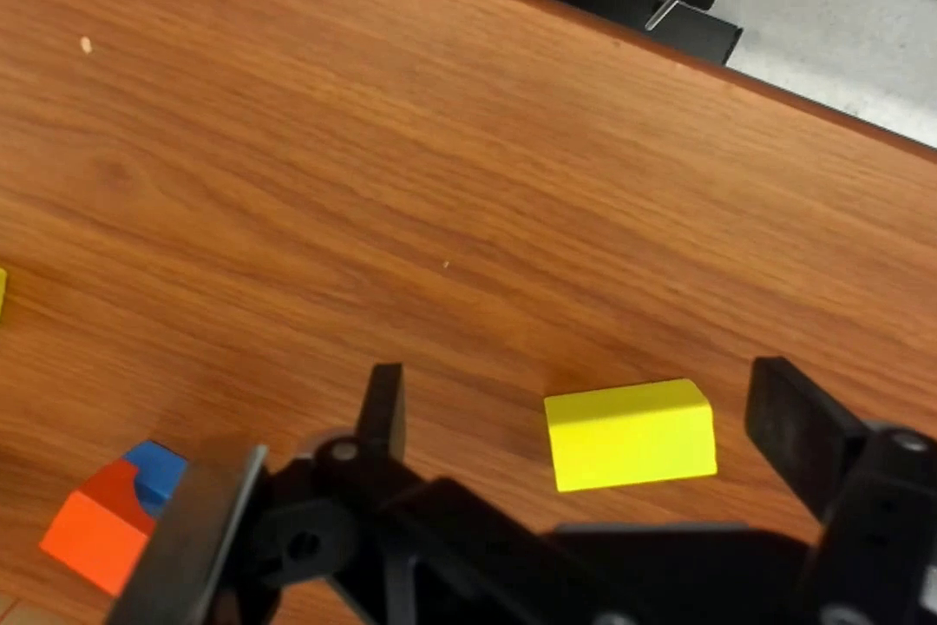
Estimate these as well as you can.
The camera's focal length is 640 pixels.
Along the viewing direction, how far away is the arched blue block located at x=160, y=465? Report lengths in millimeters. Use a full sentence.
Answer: In this image, the depth of the arched blue block located at x=160, y=465 is roughly 277 mm.
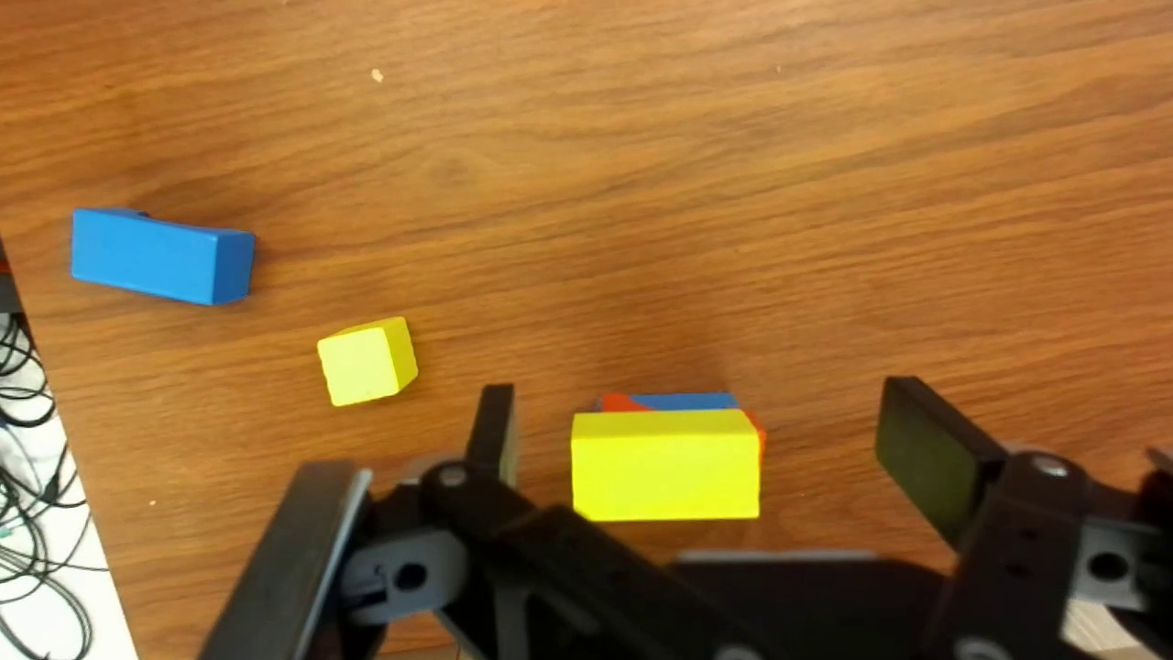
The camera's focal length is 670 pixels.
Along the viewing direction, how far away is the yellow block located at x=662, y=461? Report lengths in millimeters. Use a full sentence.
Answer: In this image, the depth of the yellow block located at x=662, y=461 is roughly 220 mm.
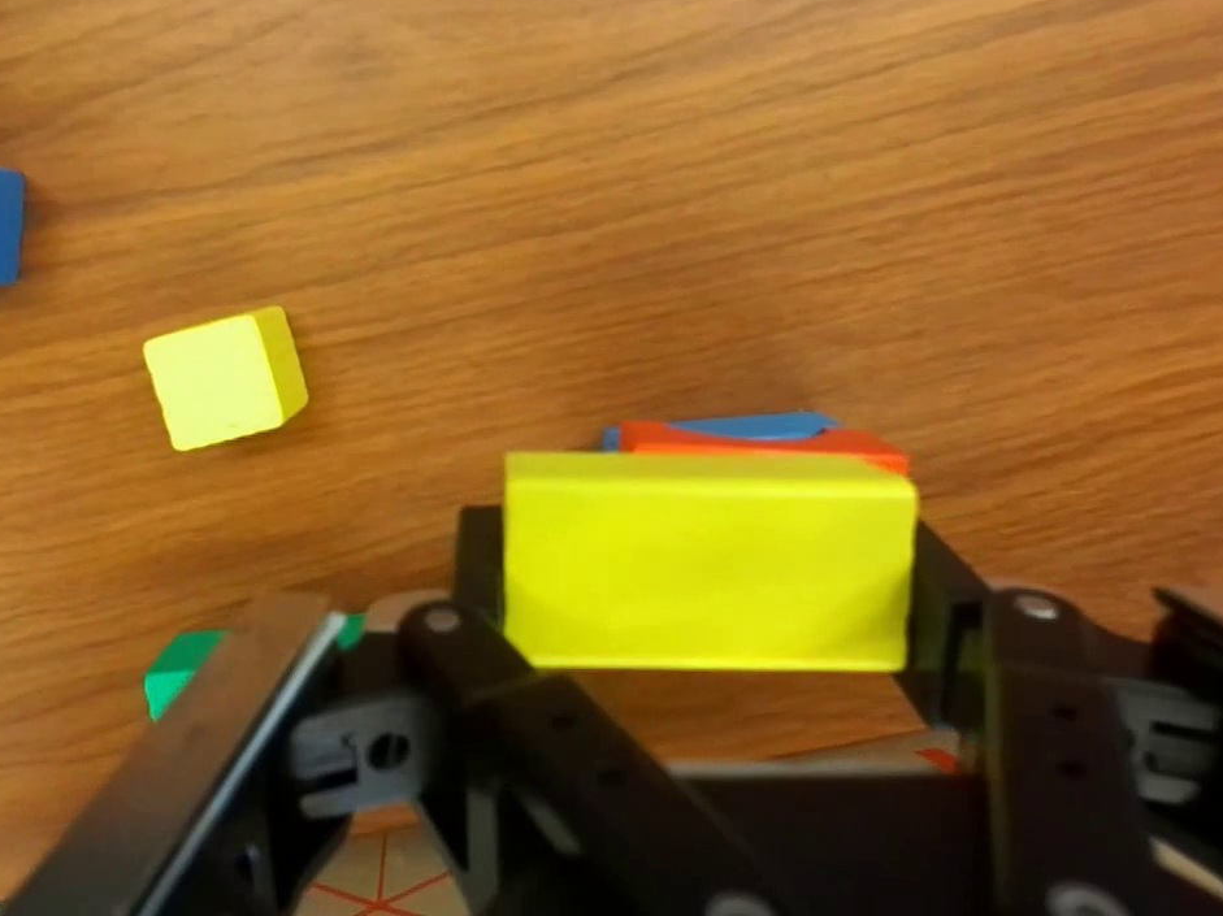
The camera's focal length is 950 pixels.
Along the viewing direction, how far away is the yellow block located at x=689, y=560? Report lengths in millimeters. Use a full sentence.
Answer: In this image, the depth of the yellow block located at x=689, y=560 is roughly 146 mm.
